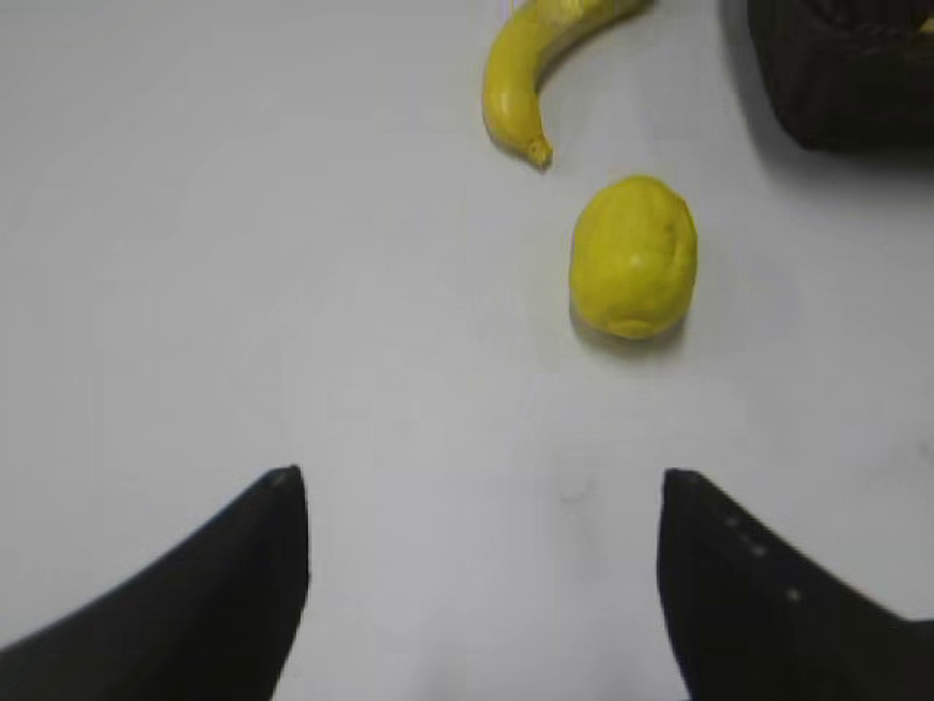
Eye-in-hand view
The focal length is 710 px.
Tell me the width of the lemon seen at (634, 256) in the real world. (Unit: cm) Answer in a sentence.
Answer: The width of the lemon seen at (634, 256) is 6.0cm.
Which one is more in the foreground, the banana seen at (543, 28) or the lemon seen at (634, 256)? Answer in a sentence.
Answer: The banana seen at (543, 28) and the lemon seen at (634, 256) differ in depth, and the closer of them is the lemon.
